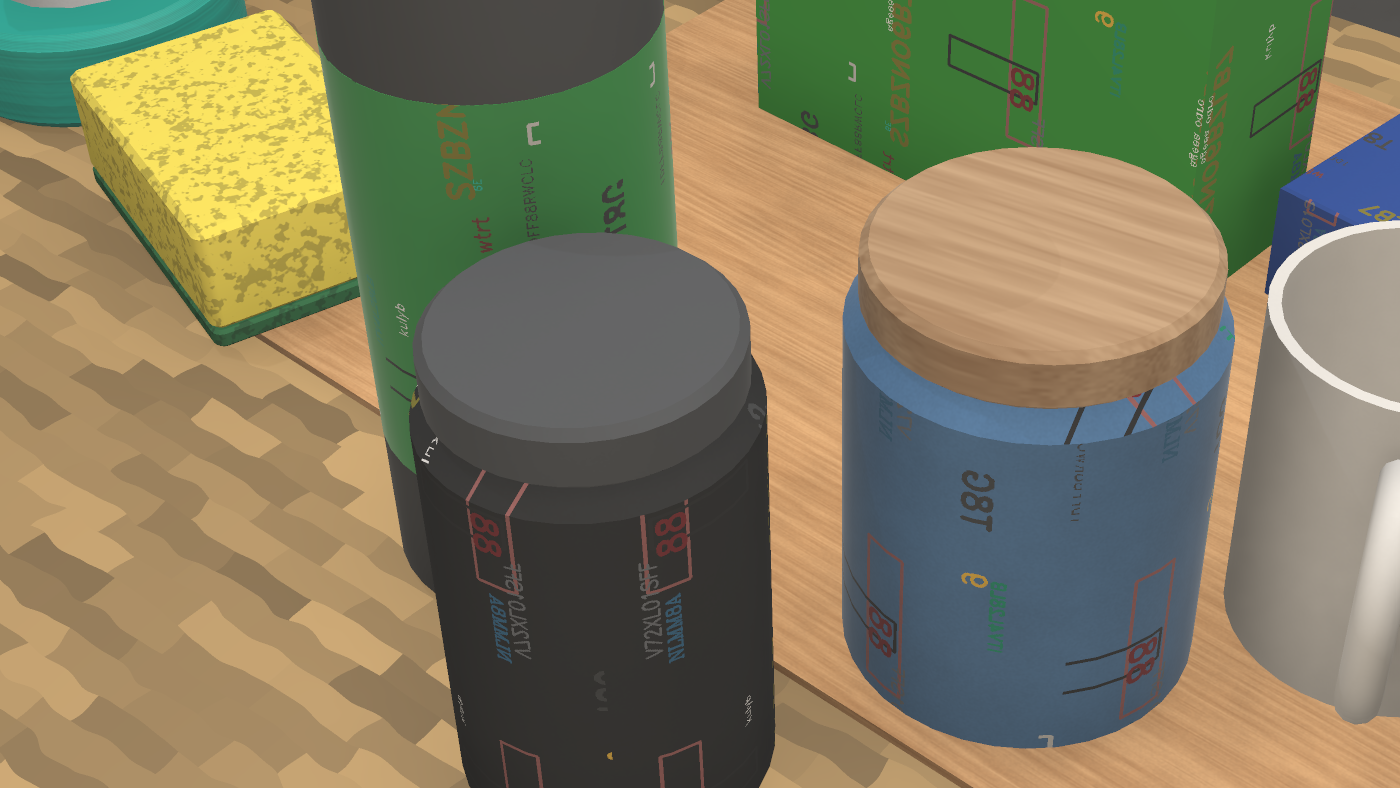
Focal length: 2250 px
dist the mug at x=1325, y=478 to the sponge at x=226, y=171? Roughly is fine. 32 cm
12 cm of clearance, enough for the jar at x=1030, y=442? yep
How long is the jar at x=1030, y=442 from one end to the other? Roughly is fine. 14 cm
